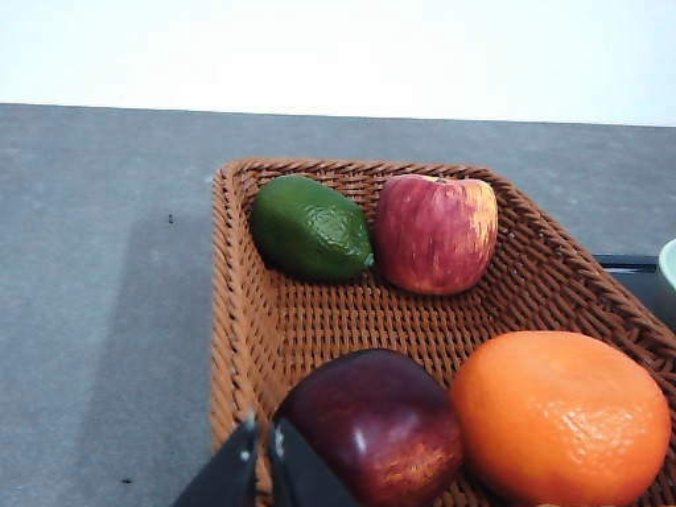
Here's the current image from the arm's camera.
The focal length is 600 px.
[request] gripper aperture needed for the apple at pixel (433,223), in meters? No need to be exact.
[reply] 0.07 m
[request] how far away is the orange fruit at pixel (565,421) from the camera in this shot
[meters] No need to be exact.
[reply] 0.21 m
